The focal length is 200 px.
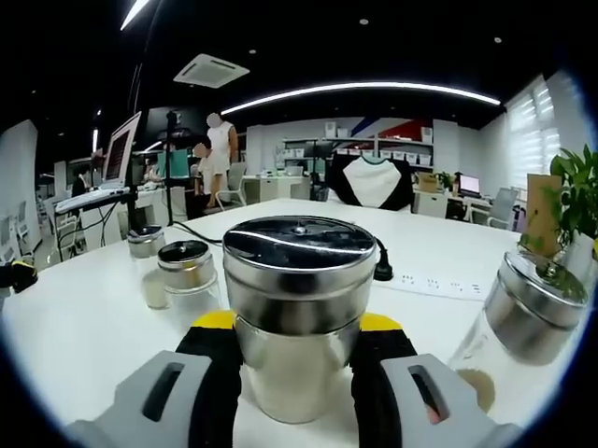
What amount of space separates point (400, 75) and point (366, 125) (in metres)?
1.917

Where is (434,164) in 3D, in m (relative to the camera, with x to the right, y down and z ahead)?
(3.011, -1.307, 3.433)

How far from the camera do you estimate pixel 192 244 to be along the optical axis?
0.447ft

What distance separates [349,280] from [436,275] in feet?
0.954

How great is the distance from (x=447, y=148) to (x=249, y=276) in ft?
15.972

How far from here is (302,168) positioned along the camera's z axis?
4.894m

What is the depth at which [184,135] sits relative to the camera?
1.448m

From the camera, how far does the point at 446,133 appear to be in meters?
3.136

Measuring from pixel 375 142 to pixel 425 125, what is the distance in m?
1.354

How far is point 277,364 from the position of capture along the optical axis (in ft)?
0.194

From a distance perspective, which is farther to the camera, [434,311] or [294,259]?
[434,311]

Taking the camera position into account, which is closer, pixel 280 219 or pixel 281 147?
pixel 280 219

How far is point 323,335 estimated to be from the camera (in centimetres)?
5.5

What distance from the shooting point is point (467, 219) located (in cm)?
232.5

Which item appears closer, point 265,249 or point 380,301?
point 265,249

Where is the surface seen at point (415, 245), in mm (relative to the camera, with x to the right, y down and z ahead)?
(262, 46, 383)

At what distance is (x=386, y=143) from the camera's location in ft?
13.005
